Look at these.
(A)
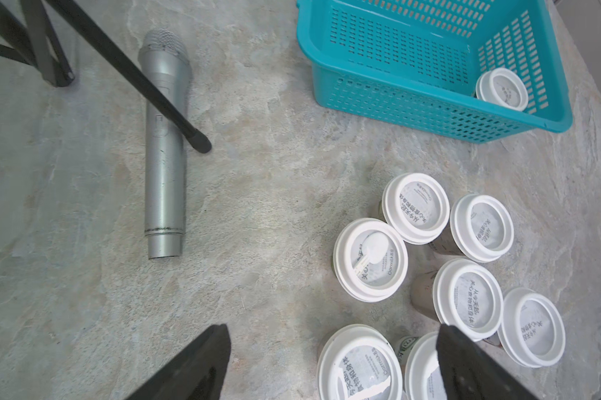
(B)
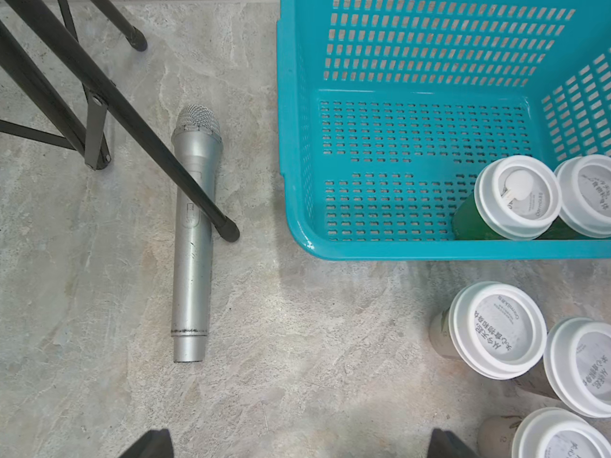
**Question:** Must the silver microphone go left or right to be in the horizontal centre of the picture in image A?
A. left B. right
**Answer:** B.

